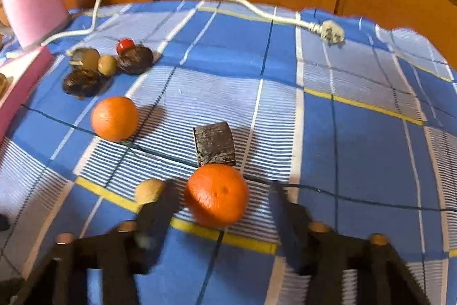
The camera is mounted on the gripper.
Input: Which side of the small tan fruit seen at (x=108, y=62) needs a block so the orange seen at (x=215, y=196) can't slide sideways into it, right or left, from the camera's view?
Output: Right
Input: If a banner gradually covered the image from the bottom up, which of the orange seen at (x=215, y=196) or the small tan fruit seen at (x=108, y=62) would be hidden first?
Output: The orange
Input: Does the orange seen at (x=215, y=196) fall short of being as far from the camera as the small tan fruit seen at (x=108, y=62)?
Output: Yes
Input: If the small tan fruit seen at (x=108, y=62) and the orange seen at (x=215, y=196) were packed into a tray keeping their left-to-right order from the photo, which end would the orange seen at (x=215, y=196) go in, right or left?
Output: Right
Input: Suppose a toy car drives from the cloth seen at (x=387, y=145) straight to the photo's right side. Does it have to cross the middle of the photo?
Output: No
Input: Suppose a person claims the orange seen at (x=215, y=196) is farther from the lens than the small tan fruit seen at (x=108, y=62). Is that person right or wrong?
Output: Wrong
